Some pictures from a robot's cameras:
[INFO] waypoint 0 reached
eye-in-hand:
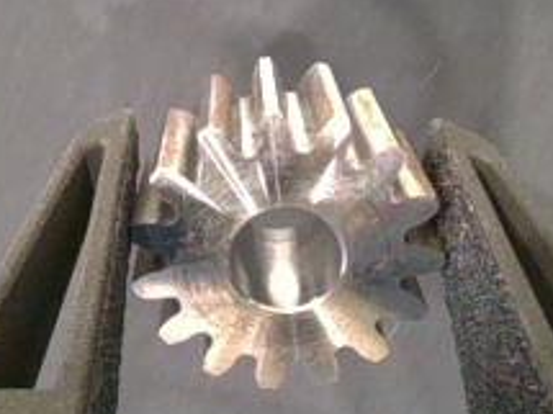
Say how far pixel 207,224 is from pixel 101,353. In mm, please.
30 mm
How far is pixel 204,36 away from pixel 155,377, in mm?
80 mm
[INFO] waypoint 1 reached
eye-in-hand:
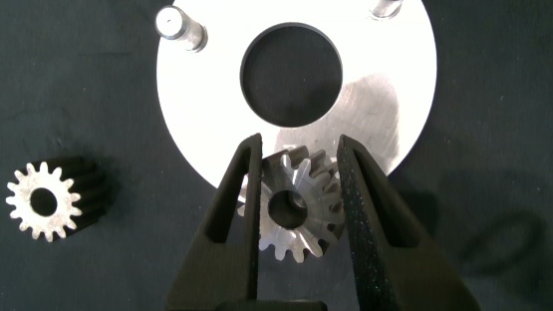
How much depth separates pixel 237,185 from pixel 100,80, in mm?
77 mm
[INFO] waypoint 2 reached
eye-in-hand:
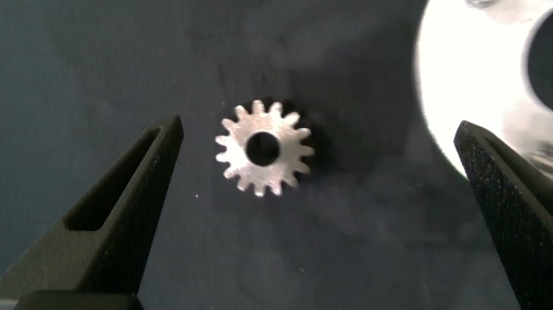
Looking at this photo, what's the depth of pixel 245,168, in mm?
156 mm
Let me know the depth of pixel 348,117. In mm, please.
168 mm
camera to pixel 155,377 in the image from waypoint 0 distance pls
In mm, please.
196 mm
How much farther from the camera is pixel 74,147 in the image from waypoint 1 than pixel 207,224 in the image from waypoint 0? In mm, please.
72 mm
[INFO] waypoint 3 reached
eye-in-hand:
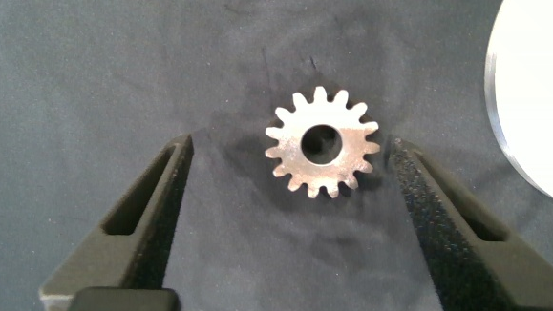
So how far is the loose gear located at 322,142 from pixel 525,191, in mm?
94 mm
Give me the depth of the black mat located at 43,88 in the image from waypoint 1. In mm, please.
178 mm
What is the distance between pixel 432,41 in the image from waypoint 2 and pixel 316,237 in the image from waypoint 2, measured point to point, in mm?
109 mm
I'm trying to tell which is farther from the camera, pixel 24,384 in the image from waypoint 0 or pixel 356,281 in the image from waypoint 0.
pixel 356,281 in the image from waypoint 0
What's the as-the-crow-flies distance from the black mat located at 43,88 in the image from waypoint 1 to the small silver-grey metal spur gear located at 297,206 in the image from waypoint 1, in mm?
159 mm
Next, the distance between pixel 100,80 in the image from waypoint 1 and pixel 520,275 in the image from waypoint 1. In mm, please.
246 mm
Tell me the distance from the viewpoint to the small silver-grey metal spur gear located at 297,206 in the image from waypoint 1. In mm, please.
126 mm
